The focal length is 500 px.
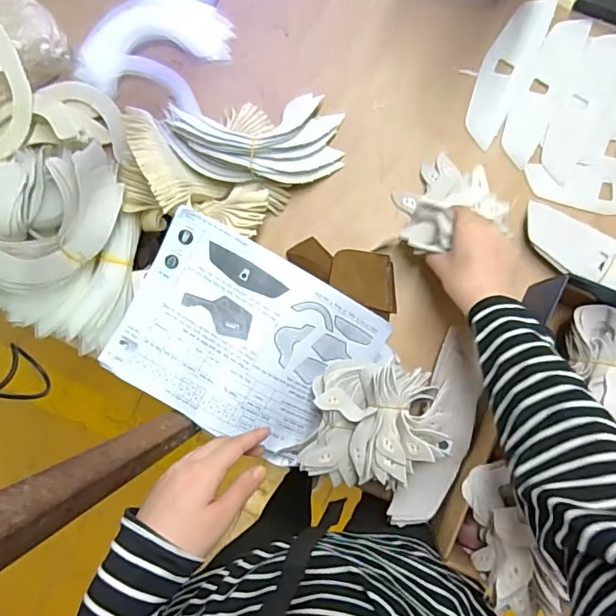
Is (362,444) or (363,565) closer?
(363,565)

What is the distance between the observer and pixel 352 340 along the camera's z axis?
1.985ft

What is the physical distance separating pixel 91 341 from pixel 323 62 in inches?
18.01

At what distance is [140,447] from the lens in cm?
43.7

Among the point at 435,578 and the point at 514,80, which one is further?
the point at 514,80

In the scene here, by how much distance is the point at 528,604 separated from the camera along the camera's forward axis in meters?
0.466

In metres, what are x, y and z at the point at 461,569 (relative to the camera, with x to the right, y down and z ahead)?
(0.164, 0.279, 0.523)

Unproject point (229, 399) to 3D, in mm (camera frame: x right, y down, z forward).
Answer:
(-91, 107, 577)

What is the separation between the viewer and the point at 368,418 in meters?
0.567

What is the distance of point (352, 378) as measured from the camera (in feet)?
1.881

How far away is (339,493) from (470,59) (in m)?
1.046

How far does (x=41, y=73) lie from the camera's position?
0.637 meters

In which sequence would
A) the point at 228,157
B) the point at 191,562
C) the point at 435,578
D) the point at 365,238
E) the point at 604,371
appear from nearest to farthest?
1. the point at 191,562
2. the point at 435,578
3. the point at 604,371
4. the point at 228,157
5. the point at 365,238

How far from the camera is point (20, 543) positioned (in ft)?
0.902

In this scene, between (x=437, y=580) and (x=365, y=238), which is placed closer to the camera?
(x=437, y=580)

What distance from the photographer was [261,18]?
65.7 centimetres

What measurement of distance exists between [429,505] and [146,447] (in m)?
0.323

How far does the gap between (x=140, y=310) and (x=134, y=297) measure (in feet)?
0.053

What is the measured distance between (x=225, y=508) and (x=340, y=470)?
0.244 m

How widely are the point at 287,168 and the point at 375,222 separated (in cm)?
13.1

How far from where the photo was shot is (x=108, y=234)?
1.846ft

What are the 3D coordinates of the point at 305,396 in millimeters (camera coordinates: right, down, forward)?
(-3, 108, 604)

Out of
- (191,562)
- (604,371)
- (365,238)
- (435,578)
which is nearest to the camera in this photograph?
(191,562)
